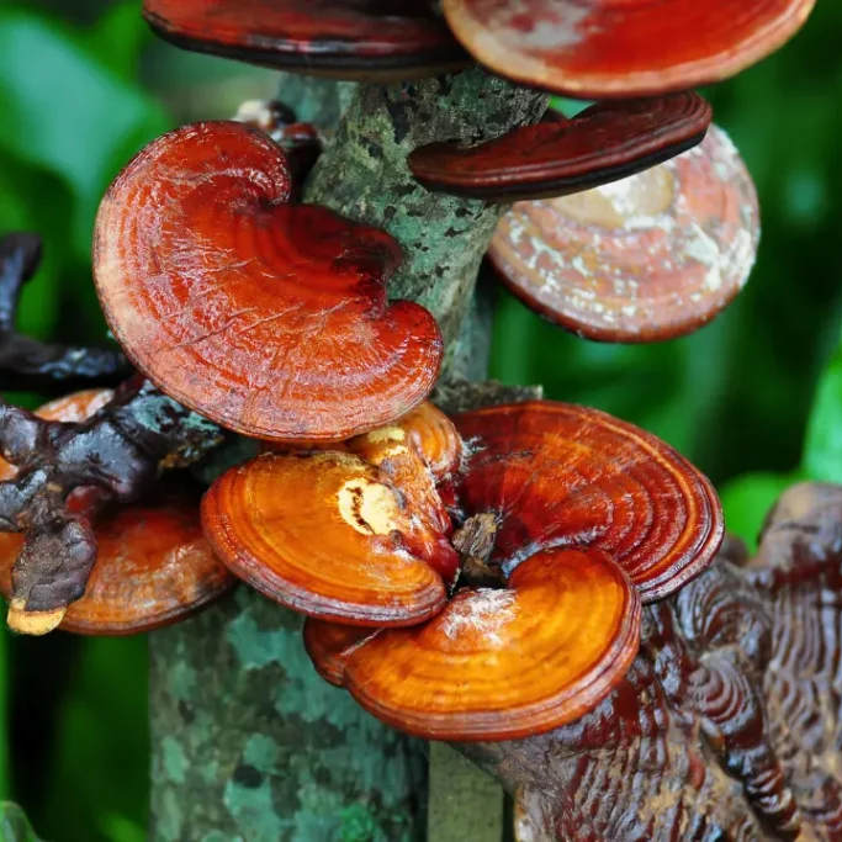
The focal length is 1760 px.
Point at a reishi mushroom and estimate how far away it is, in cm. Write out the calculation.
Position in the image: (255, 294)
Opposite edges: (117, 179), (404, 412)
Size in the image = √((404 - 117)² + (412 - 179)²) = 370 px
Actual size ≈ 10.0 cm
Depth = focal length × actual size / size in the image = 1760 × 10.0 / 370 = 47.6 cm
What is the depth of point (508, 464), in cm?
51.9
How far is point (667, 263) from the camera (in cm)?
58.4
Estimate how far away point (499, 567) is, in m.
0.504
